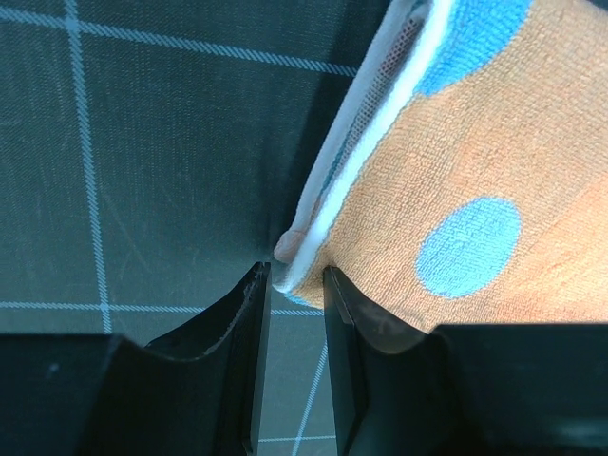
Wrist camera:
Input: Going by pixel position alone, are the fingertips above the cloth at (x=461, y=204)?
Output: No
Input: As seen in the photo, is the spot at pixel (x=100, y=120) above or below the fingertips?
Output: Above
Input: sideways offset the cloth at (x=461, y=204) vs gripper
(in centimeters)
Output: Right: 6.2 cm
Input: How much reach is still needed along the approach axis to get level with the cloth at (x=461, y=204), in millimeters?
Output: 15 mm
